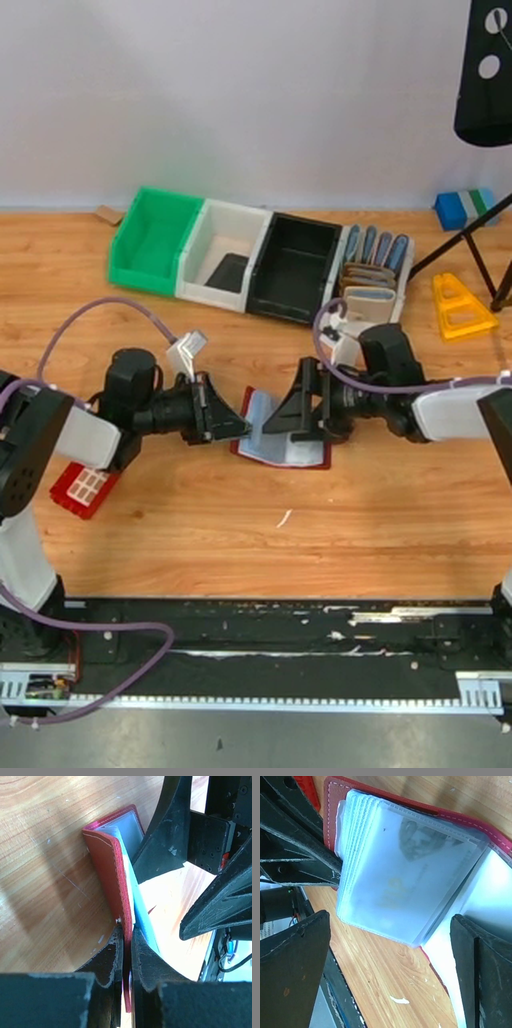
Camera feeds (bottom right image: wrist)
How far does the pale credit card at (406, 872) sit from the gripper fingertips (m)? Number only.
0.032
